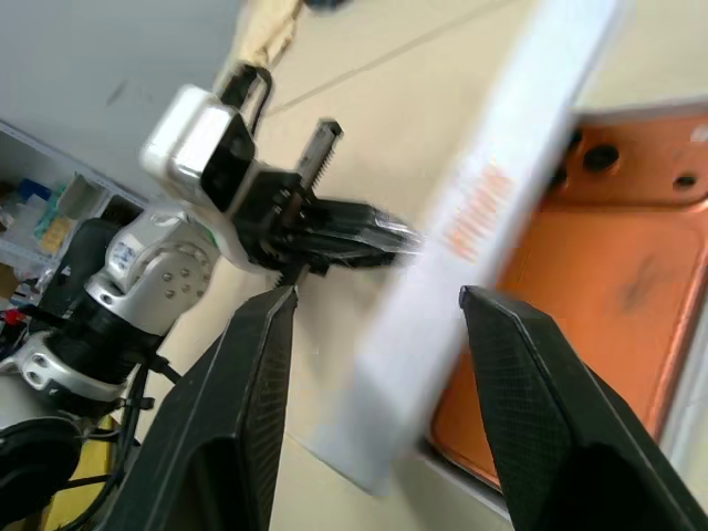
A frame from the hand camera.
Between pixel column 24, row 309 and pixel column 688, row 435, the more distant from the lens is pixel column 24, row 309.
Seen from the camera, pixel column 655, row 379 lies at a depth of 14.1cm.
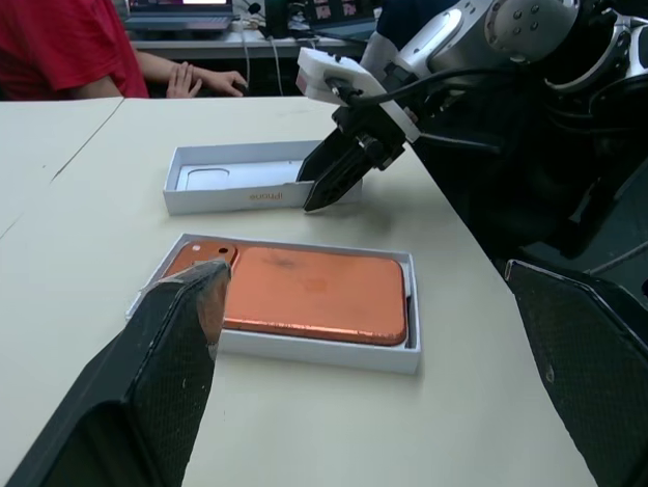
Between pixel column 570, row 413 and pixel column 360, row 351, the more distant from the lens is pixel column 360, row 351.
Seen from the camera, pixel column 600, row 98 lies at a depth of 31.4cm.
